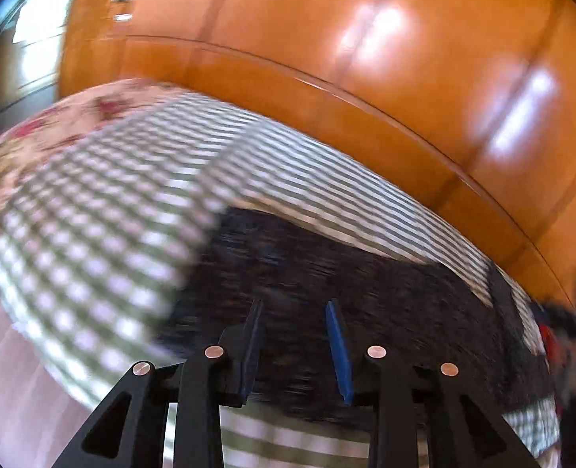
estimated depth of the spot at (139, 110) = 371 mm
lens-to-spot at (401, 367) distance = 62 mm
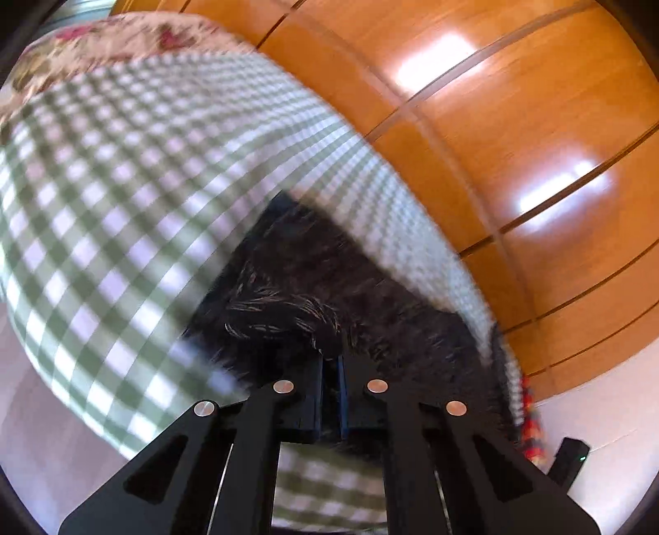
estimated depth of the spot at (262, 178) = 234 mm
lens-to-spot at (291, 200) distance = 251 mm
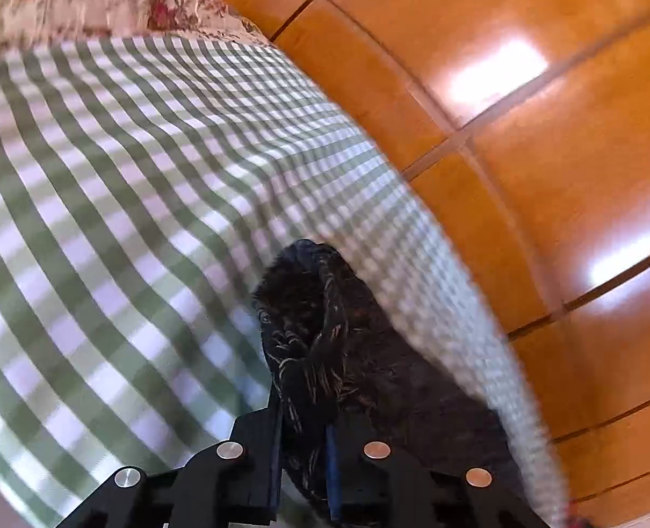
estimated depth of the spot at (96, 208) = 148 mm
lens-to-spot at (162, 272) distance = 161 mm
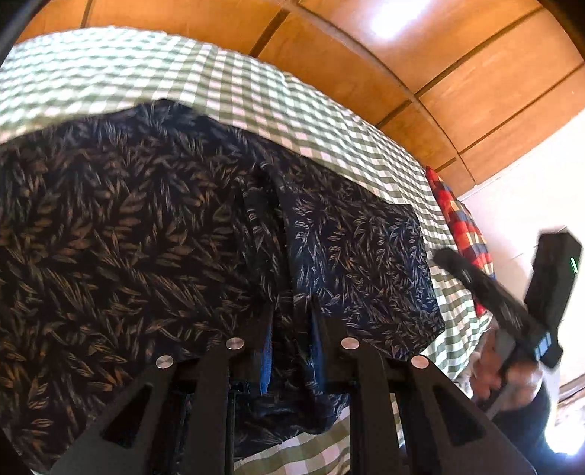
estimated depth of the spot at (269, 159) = 181 mm
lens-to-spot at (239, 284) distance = 136 mm
